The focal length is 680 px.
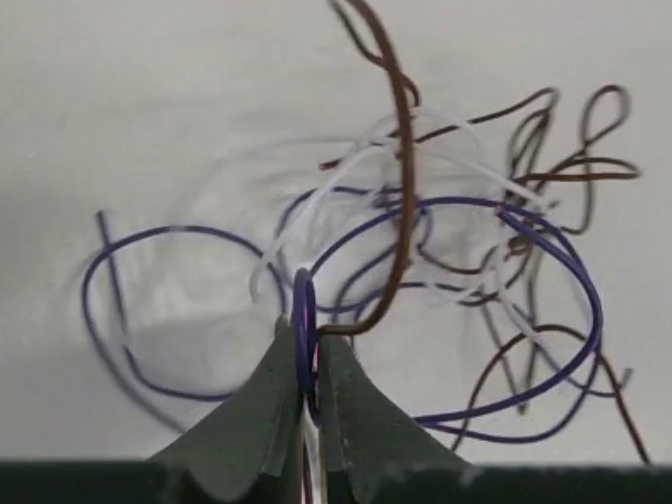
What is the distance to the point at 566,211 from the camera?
0.26 m

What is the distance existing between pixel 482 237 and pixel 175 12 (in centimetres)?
12.8

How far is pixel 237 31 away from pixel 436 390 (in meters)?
0.14

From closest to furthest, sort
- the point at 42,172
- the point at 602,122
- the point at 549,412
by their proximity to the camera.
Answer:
the point at 42,172
the point at 549,412
the point at 602,122

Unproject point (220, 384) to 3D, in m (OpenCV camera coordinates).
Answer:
(-0.036, 0.040, 0.199)

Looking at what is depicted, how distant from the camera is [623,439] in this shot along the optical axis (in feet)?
0.88

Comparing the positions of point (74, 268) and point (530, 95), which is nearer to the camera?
point (74, 268)

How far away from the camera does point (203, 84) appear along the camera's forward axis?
0.669ft

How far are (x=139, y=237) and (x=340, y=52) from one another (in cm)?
9.1

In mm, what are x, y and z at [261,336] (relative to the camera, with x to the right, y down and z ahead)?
(-24, 26, 206)

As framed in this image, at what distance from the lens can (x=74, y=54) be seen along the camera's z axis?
0.619 feet

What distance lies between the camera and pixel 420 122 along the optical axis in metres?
0.24

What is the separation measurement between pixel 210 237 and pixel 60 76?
0.202 feet

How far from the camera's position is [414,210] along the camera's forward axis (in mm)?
232

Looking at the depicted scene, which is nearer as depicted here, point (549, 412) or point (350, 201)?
point (350, 201)

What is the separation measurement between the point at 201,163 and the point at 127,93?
0.095 feet

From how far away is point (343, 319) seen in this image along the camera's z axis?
0.22 meters

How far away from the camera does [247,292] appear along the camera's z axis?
20.5 centimetres

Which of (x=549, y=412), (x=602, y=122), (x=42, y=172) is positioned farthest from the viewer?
(x=602, y=122)

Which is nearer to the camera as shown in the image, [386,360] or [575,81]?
[386,360]

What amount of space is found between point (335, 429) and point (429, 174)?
159 millimetres

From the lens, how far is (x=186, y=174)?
0.20 metres

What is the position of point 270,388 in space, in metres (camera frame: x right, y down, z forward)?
(-0.011, 0.022, 0.105)
